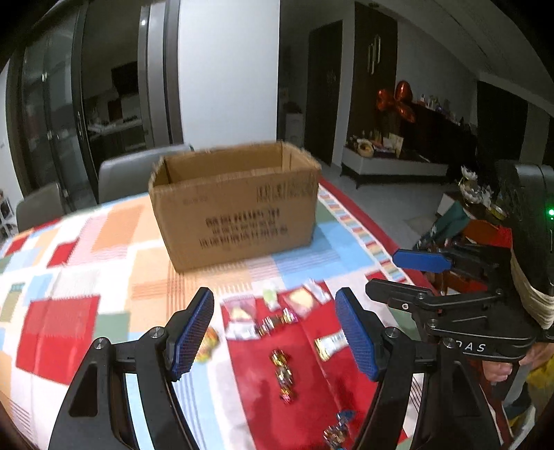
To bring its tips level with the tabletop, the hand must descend 14.3 cm.
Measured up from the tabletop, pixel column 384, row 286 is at 13.7 cm.
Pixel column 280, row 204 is 10.0 cm above the tabletop.
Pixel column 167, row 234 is 8.4 cm above the tabletop.
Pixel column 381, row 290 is 13.3 cm above the tabletop.
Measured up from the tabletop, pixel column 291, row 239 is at 3.0 cm.
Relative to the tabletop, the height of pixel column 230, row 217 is 9.3 cm.
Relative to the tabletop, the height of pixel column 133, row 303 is 0.0 cm.
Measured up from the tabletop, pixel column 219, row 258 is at 1.9 cm.
